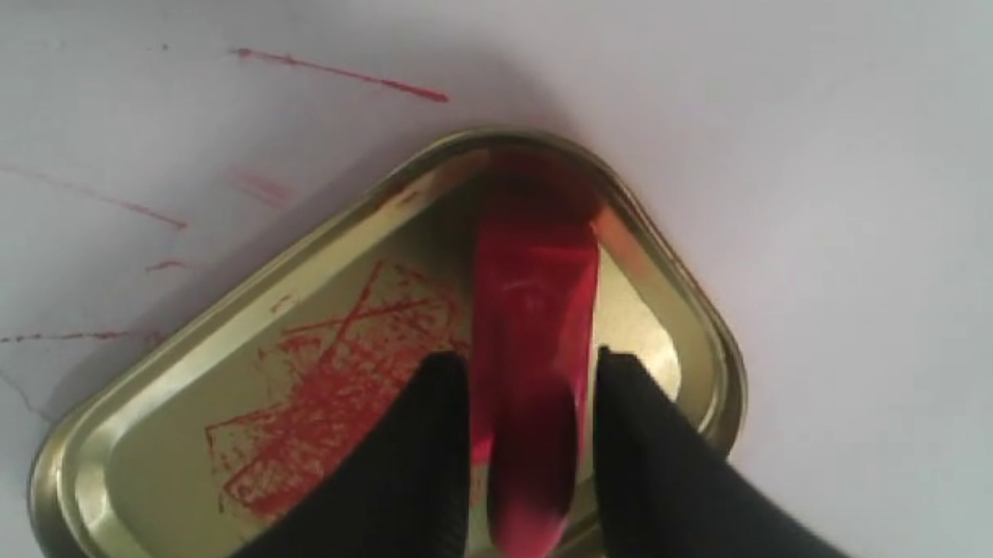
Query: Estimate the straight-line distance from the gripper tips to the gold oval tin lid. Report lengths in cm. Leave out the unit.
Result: 8.4
